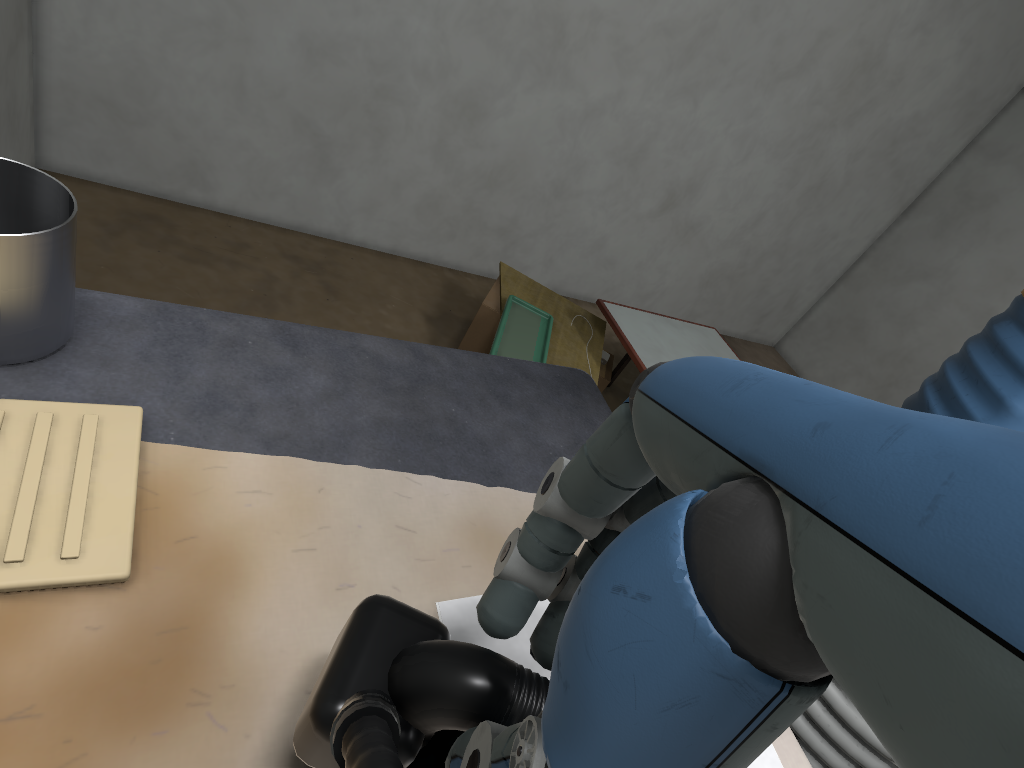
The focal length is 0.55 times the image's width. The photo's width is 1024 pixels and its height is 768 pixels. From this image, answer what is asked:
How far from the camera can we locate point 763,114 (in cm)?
235.3

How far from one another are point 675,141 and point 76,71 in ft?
6.526

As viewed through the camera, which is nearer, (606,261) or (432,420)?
(432,420)

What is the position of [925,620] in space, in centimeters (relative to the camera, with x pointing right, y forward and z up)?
(5.2, 7.2, -3.0)

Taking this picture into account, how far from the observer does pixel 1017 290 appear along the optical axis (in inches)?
103.13

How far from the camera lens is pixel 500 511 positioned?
0.476 meters

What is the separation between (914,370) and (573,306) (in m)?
1.993

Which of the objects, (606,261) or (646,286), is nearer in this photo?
(606,261)

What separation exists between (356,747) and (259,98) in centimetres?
198.1

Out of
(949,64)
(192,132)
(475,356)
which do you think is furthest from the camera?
(949,64)

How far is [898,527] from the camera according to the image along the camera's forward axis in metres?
0.081

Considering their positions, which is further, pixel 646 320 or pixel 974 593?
pixel 646 320

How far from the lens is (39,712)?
0.261 metres

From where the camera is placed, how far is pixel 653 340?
6.416 feet

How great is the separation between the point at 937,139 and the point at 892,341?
98.6 centimetres

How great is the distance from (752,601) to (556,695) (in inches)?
2.19

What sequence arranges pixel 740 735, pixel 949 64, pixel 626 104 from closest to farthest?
pixel 740 735 → pixel 626 104 → pixel 949 64

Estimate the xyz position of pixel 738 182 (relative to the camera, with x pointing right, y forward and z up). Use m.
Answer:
(1.009, 2.571, 0.897)

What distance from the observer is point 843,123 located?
2.514m

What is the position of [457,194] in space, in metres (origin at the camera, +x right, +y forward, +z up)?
(-0.206, 2.187, 0.718)

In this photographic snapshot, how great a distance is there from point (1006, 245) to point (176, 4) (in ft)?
11.147

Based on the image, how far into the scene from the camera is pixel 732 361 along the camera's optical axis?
16.3 centimetres

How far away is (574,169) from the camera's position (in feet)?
7.432
